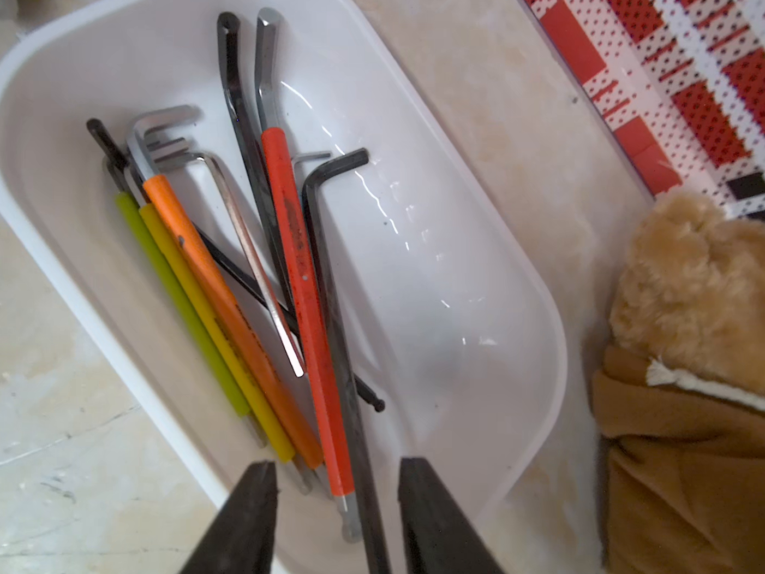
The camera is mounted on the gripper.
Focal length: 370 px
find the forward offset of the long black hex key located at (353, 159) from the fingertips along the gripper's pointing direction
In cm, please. 17.0cm
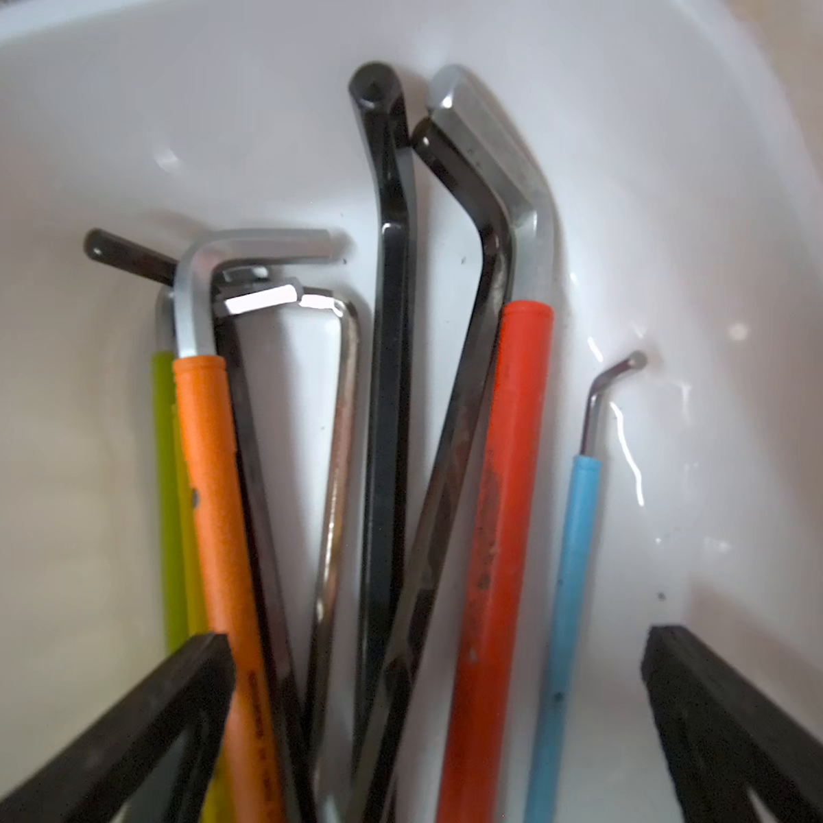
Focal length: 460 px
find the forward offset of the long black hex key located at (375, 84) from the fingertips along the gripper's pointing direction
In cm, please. 6.7cm
